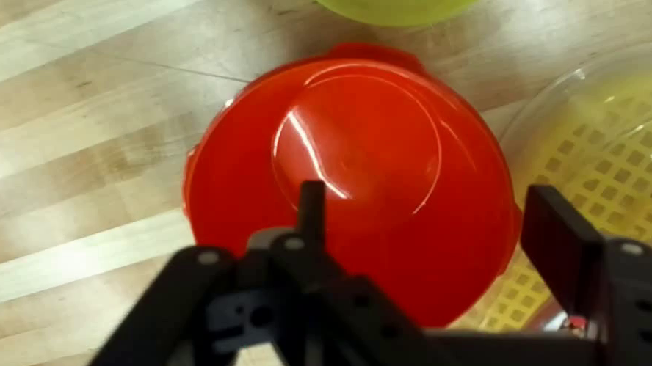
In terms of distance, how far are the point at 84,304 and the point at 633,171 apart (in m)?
0.341

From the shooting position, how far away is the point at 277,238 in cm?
12.5

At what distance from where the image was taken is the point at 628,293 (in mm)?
100

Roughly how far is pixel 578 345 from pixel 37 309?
0.369m

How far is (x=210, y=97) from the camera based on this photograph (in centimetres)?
29.9

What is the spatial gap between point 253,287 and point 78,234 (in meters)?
0.268

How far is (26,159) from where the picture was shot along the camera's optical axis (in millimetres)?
326

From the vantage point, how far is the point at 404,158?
279 millimetres

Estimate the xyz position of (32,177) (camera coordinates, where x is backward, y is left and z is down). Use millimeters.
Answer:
(-331, 178, -4)

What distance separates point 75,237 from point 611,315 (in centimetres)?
32.7

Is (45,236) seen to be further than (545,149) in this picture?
Yes

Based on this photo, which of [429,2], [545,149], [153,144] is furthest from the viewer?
[153,144]

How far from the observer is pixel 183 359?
3.61 inches

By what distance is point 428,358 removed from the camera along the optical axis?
80mm

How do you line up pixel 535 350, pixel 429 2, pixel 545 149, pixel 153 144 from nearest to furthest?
pixel 535 350 → pixel 429 2 → pixel 545 149 → pixel 153 144

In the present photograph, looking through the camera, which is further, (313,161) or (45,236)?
(45,236)

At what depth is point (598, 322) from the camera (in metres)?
0.105

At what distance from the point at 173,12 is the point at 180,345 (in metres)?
0.231

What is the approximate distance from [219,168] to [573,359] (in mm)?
182

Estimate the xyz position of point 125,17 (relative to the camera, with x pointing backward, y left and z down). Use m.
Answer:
(-0.286, 0.107, -0.089)

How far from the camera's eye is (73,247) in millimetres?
348

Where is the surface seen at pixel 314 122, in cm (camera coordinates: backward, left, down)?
(-27.8, 0.6, -3.2)

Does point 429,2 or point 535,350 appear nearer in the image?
point 535,350
